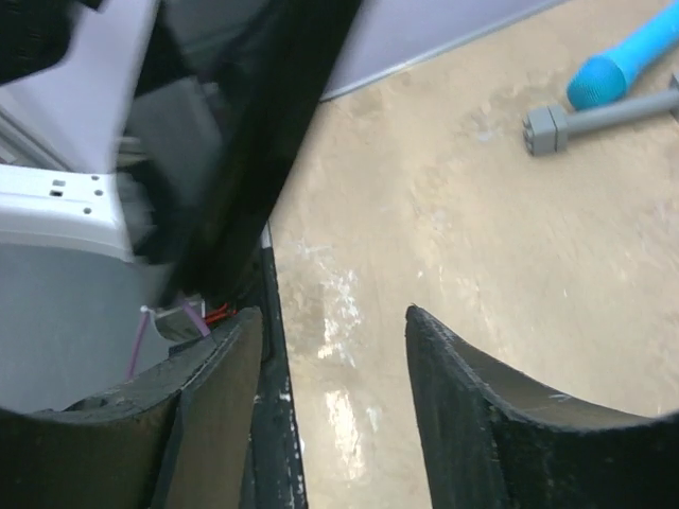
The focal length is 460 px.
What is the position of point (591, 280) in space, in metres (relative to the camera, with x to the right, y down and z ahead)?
(0.207, 0.021, 0.377)

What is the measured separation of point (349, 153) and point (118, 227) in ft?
0.918

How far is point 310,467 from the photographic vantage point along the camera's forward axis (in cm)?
37.8

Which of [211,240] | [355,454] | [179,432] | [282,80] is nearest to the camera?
[179,432]

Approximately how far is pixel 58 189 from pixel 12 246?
0.425m

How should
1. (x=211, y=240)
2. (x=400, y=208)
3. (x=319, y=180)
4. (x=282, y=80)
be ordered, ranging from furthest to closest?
(x=319, y=180) → (x=400, y=208) → (x=211, y=240) → (x=282, y=80)

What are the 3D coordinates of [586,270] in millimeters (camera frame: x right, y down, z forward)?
(205, 14, 382)

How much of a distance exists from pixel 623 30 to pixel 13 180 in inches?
23.78

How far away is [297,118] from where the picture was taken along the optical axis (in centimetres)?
10.4

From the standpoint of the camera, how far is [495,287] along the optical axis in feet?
1.316

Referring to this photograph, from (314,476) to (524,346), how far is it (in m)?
0.201

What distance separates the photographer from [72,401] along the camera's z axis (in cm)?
49.3

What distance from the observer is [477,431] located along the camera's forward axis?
0.078 m

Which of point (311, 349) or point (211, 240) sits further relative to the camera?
point (311, 349)

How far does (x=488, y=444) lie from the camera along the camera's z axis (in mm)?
73

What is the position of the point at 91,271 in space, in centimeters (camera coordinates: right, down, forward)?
(-32.1, 2.3, 58.9)

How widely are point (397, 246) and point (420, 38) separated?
1.070 ft

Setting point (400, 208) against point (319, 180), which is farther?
point (319, 180)

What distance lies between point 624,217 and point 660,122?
111mm

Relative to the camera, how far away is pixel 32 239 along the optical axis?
356 millimetres

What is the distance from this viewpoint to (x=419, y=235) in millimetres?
455

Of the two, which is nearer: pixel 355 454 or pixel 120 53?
pixel 355 454

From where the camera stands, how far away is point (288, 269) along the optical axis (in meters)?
0.489
